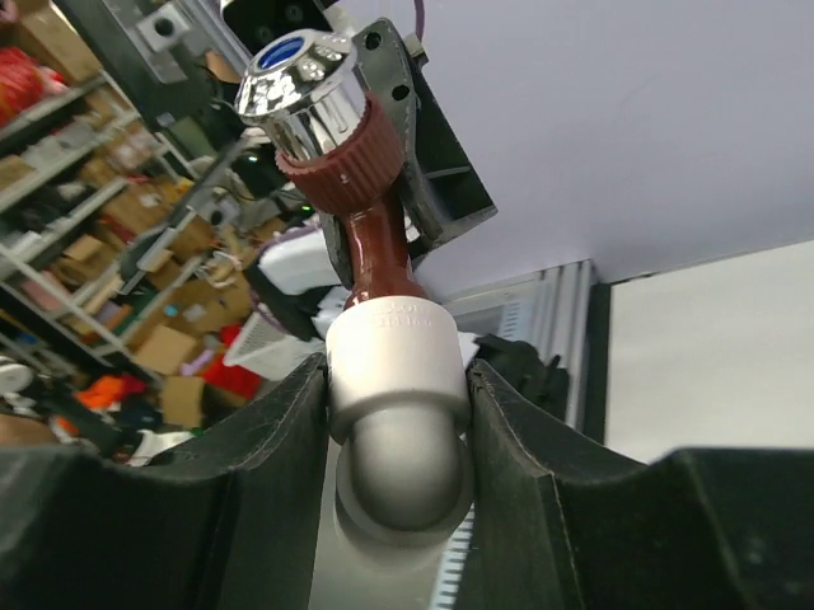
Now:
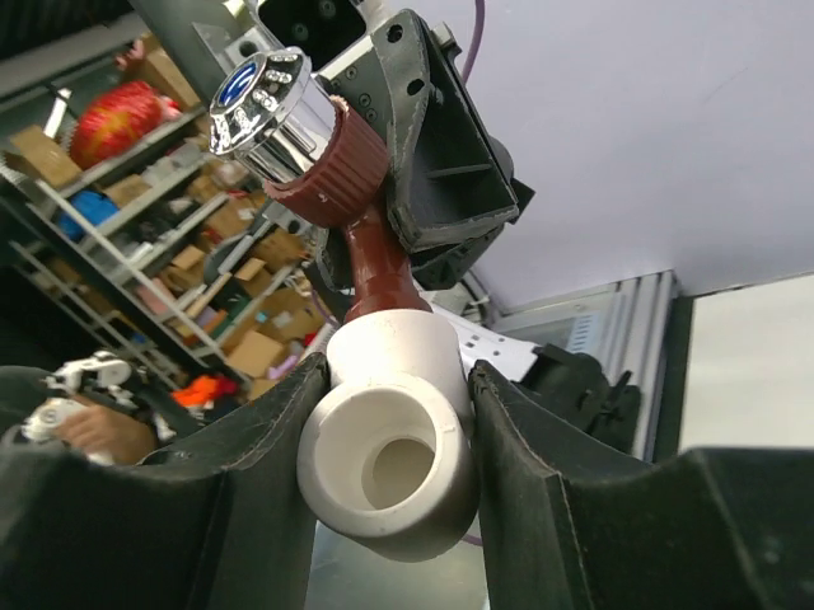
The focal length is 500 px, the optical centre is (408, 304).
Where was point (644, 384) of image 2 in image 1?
[571, 367]
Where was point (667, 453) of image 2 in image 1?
[595, 431]
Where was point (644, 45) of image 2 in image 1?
[568, 47]
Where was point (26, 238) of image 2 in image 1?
out of view
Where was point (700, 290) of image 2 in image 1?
[615, 277]
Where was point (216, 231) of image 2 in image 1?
[116, 219]
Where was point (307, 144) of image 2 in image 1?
moved
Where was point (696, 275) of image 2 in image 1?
[612, 263]
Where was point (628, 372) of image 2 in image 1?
[557, 357]
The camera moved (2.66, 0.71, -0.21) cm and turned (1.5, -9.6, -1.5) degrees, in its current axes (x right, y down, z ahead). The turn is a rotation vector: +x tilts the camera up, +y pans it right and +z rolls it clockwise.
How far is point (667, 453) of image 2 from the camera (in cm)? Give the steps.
In image 1: (595, 431)
Lens distortion: small
With the camera's turn undone = (595, 431) rotated by (-1.5, 9.6, 1.5) degrees = (696, 463)
Disparity in x = 696 − 667 = 29 px
Pixels from centre = 696 − 408 = 288 px
Depth = (focal length × move right − pixels from centre × move ahead) / disparity = (500 × 2.66 − 288 × (-0.21)) / 29 = (1330 − (-60.48)) / 29 = 1390.48 / 29 = 47.9 cm
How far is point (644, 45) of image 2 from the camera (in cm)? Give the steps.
In image 1: (568, 47)
Lens distortion: small
With the camera's turn undone = (568, 47) rotated by (-1.5, 9.6, 1.5) degrees = (671, 51)
Disparity in x = 671 − 644 = 27 px
Pixels from centre = 671 − 408 = 263 px
Depth = (focal length × move right − pixels from centre × move ahead) / disparity = (500 × 2.66 − 263 × (-0.21)) / 27 = (1330 − (-55.23)) / 27 = 1385.23 / 27 = 51.3 cm
